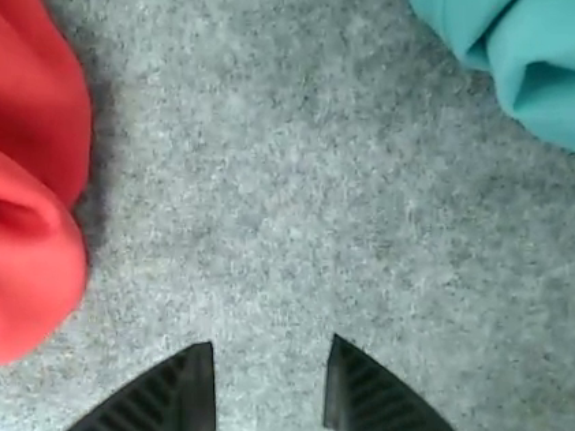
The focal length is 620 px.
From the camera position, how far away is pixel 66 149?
0.545 ft

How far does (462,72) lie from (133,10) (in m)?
0.097

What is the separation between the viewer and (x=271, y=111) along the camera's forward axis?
0.187 m

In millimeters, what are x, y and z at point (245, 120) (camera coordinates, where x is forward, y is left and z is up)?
(188, 13, 29)

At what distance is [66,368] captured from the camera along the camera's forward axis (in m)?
0.211

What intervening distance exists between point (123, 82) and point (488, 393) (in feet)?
0.548

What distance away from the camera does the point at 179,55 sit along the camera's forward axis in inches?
7.08

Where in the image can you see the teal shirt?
(566, 40)

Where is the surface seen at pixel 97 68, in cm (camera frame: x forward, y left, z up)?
(17.9, 5.5, 4.2)

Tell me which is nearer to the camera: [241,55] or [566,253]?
[241,55]

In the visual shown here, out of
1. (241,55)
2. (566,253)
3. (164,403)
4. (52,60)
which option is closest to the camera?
(164,403)

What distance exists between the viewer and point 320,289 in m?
0.208

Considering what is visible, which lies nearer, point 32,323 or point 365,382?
point 365,382

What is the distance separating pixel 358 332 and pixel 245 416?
0.052 meters

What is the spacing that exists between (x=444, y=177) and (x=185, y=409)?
119 mm

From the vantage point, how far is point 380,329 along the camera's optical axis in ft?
0.705

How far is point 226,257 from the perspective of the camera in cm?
20.1

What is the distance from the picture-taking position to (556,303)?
21.7 cm
